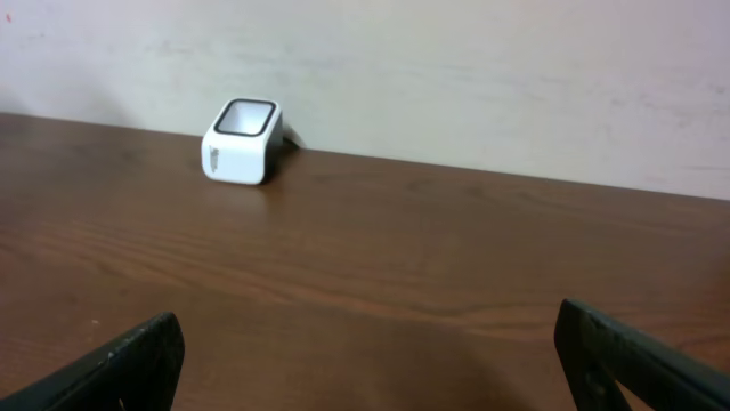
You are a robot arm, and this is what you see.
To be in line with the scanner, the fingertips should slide 15.5cm left.
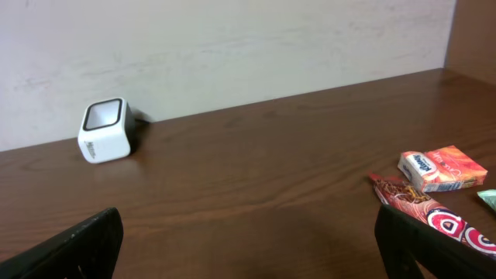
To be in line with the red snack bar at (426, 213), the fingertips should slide 18.5cm right.
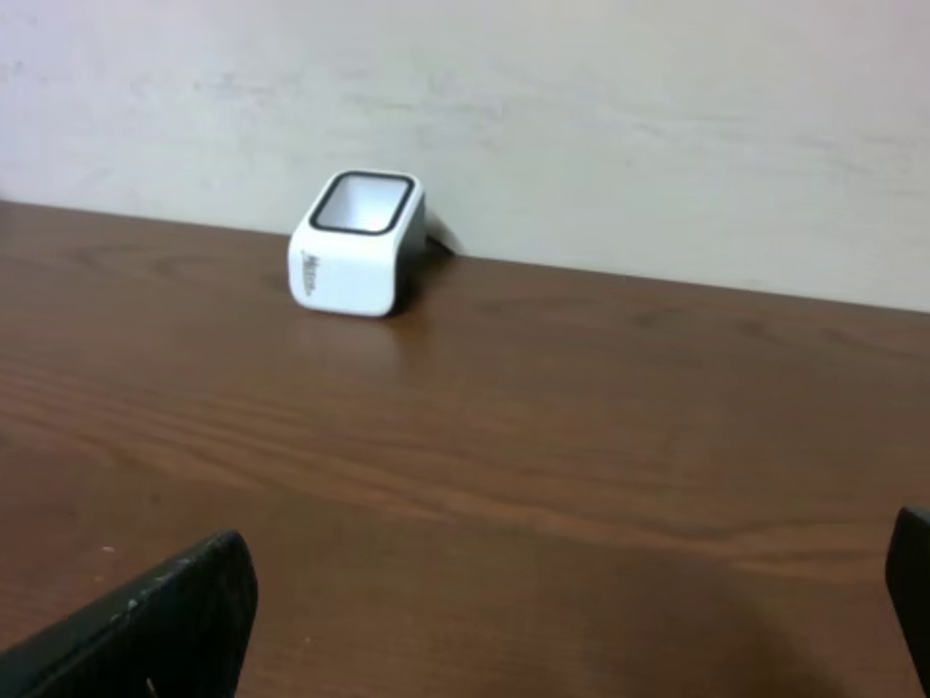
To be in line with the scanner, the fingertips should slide 15.6cm left.
